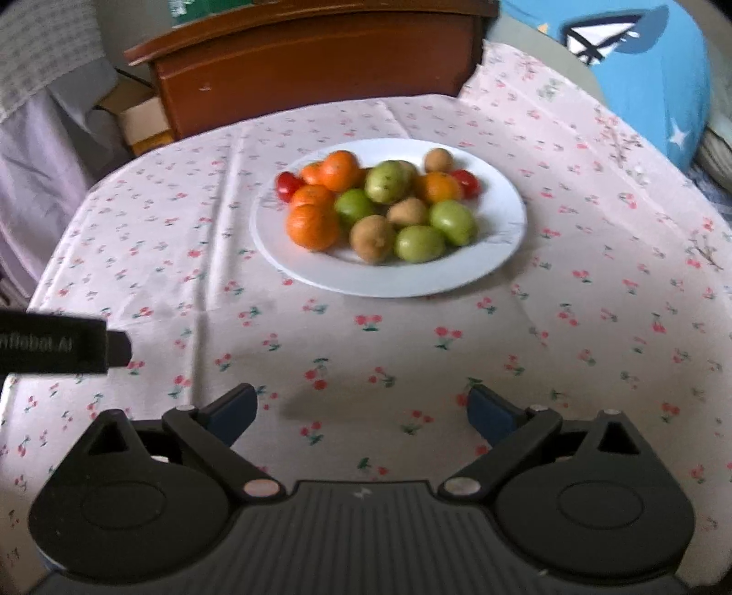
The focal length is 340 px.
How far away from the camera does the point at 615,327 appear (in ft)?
0.55

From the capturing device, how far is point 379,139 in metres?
0.30

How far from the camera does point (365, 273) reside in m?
0.20

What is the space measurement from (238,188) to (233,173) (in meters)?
0.03

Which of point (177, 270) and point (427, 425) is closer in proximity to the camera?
point (427, 425)

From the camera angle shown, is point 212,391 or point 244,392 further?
point 212,391

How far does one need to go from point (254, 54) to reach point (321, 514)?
461mm

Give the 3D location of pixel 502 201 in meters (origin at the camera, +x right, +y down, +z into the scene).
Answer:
(0.106, -0.080, 0.232)

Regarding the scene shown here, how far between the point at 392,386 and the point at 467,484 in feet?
0.35

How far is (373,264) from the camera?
0.673 ft

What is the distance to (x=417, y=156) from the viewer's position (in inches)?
11.22

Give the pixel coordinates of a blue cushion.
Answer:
(641, 78)

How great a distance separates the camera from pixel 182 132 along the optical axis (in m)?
0.38

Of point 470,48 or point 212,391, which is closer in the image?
point 212,391

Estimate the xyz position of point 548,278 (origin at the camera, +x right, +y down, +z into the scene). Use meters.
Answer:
(0.122, -0.019, 0.197)

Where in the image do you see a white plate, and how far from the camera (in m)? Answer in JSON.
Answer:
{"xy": [458, 279], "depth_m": 0.184}

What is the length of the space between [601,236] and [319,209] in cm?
21.5

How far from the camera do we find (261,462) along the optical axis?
140 mm

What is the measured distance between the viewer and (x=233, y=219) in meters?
0.26
